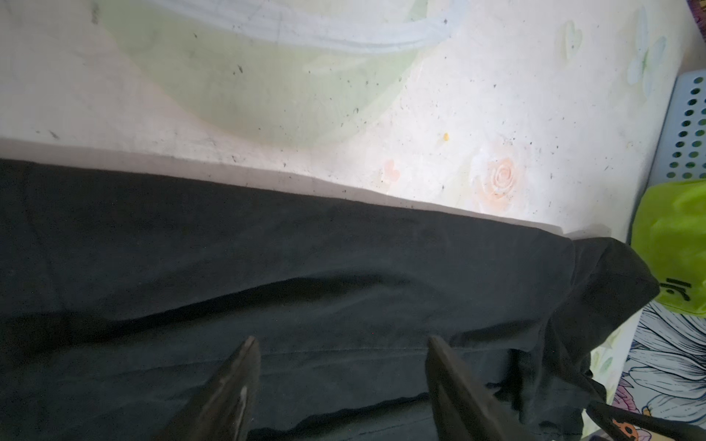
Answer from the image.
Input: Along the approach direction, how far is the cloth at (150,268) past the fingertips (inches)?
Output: 1.6 inches.
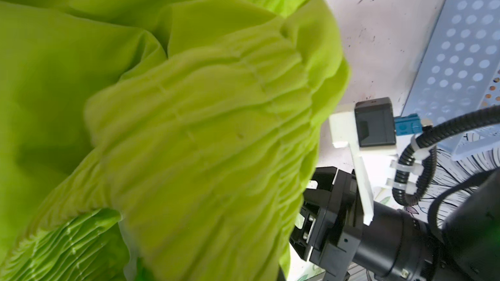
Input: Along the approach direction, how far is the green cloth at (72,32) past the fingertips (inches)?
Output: 2.2 inches.
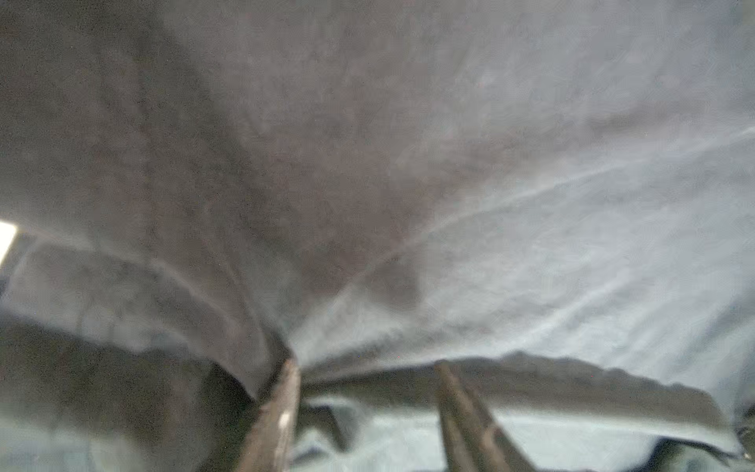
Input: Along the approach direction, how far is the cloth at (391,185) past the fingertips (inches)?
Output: 0.9 inches.
